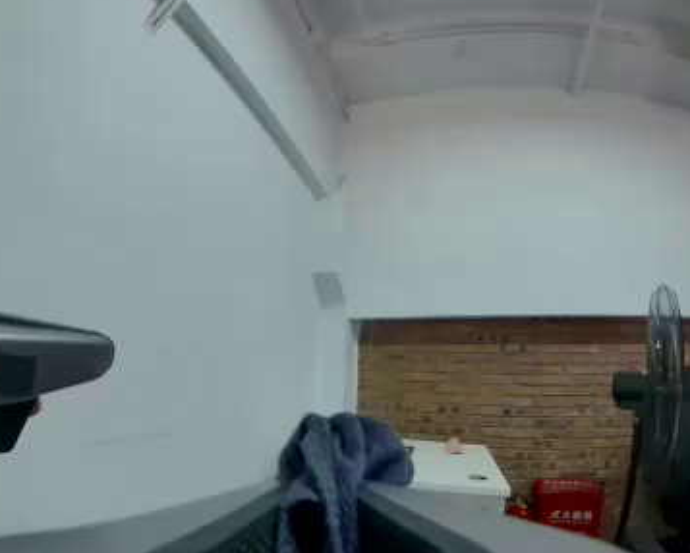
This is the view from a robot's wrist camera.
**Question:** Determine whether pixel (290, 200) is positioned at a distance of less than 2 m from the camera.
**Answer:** yep

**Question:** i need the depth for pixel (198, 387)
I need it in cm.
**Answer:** 74

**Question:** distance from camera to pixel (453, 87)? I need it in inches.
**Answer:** 79

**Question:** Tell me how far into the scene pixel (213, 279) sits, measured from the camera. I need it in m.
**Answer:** 0.87

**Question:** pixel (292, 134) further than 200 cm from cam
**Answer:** nope

